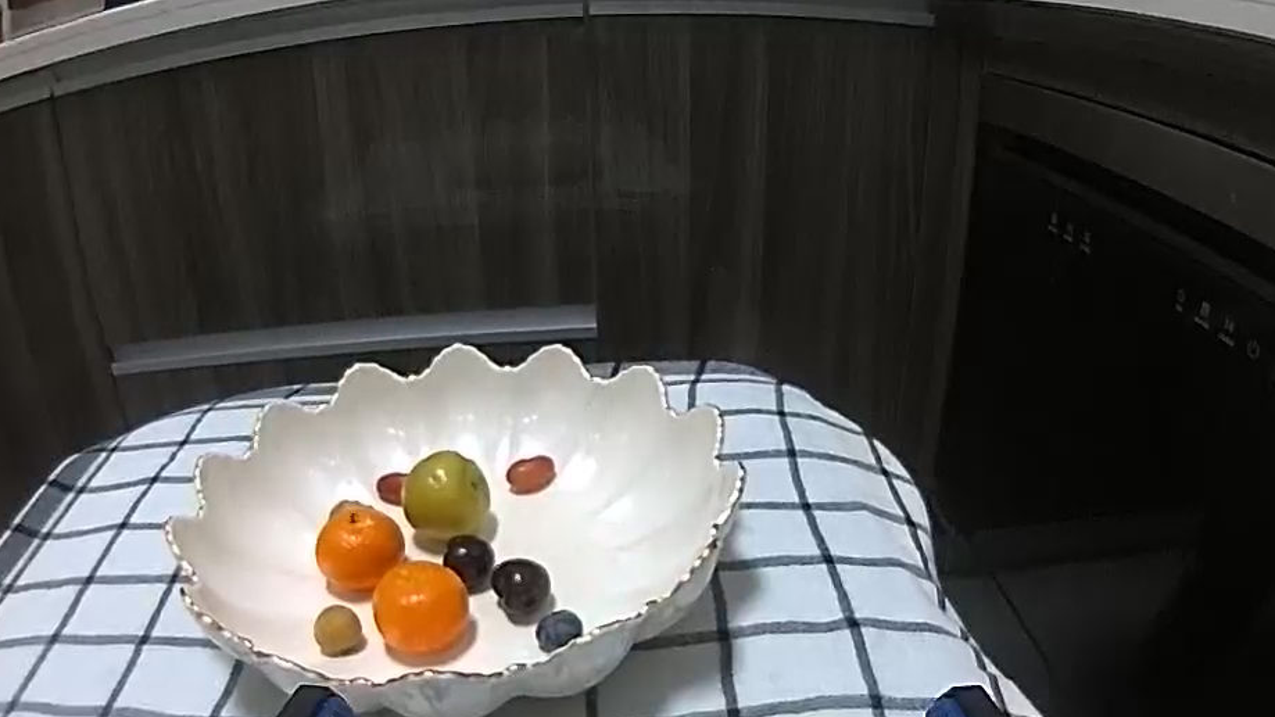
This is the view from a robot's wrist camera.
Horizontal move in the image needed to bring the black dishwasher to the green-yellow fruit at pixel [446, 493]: left.
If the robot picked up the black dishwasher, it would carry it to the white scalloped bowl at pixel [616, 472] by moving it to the left in the frame.
